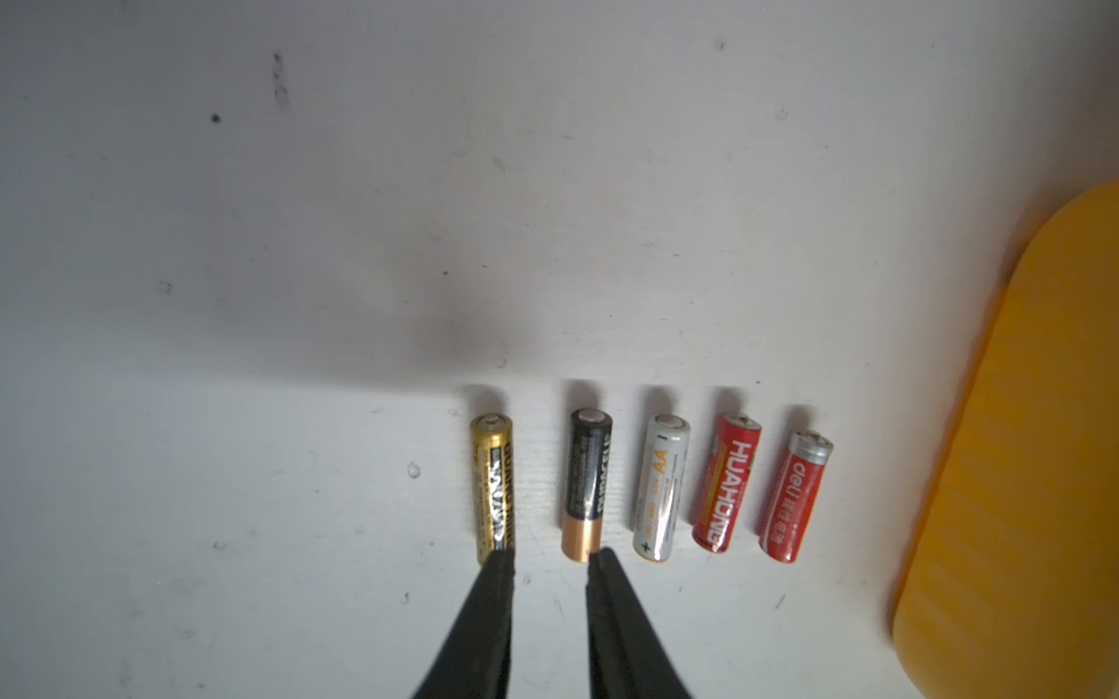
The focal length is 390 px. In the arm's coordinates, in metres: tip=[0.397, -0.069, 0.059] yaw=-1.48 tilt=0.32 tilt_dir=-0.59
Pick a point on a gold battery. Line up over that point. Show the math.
Gold battery: at (491, 428)
Going straight down, the gripper lands at: (529, 469)
Offset right in the picture ≈ -0.013 m
Offset up in the picture ≈ 0.019 m
Picture right, in the arm's axes = (cos(yaw), sin(yaw)) = (cos(-1.48), sin(-1.48)) = (0.091, -0.996)
Picture up, in the arm's axes = (-sin(yaw), cos(yaw)) = (0.996, 0.091)
Move = offset right × picture right + offset up × picture up = -0.013 × (0.091, -0.996) + 0.019 × (0.996, 0.091) = (0.018, 0.015) m
New position = tip + move = (0.397, -0.069) + (0.018, 0.015) = (0.415, -0.054) m
Length of the move = √(0.018² + 0.015²) = 0.023 m
Lined up to begin with (within 0.02 m)? 0.023 ≥ 0.02, so no
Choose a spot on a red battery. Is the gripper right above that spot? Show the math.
Red battery: at (736, 430)
Going straight down, the gripper lands at: (529, 469)
Offset right in the picture ≈ 0.070 m
Offset up in the picture ≈ 0.012 m
Picture right, in the arm's axes = (cos(yaw), sin(yaw)) = (cos(-1.48), sin(-1.48)) = (0.091, -0.996)
Picture up, in the arm's axes = (-sin(yaw), cos(yaw)) = (0.996, 0.091)
Move = offset right × picture right + offset up × picture up = 0.070 × (0.091, -0.996) + 0.012 × (0.996, 0.091) = (0.018, -0.069) m
New position = tip + move = (0.397, -0.069) + (0.018, -0.069) = (0.415, -0.138) m
Length of the move = √(0.018² + (-0.069)²) = 0.071 m
Lined up (within 0.02 m)? 0.071 ≥ 0.02, so no
